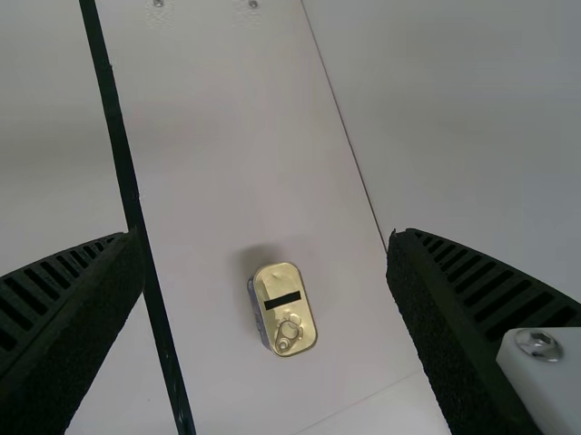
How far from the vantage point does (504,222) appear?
34.7cm

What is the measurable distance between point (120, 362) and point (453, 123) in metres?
0.430

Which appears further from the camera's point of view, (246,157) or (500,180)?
(246,157)

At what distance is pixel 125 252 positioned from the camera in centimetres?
10.3

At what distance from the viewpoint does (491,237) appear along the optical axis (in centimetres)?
36.3

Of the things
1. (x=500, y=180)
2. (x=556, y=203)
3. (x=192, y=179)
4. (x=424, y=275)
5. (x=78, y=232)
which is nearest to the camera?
(x=424, y=275)

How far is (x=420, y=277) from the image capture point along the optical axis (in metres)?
0.089

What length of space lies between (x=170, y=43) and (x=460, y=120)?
0.384m

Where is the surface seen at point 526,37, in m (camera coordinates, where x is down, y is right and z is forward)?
(-0.150, 0.196, 0.295)

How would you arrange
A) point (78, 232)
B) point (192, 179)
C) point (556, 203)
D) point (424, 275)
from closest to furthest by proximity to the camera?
point (424, 275) → point (556, 203) → point (78, 232) → point (192, 179)

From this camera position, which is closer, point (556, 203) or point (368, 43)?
point (556, 203)

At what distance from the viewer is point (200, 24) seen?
504 mm

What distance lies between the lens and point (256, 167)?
0.476 metres

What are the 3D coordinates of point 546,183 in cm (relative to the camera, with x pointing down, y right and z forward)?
(-2.9, 22.1, 30.5)

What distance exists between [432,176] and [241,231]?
23.9cm

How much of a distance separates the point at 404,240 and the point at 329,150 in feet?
1.403

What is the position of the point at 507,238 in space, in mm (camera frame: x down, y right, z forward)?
(21, 213, 348)

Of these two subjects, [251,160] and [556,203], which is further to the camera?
[251,160]

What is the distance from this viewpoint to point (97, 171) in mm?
409

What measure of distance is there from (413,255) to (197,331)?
354 millimetres

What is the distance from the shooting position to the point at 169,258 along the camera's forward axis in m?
0.411

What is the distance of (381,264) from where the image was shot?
1.643ft

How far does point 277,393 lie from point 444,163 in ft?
1.064
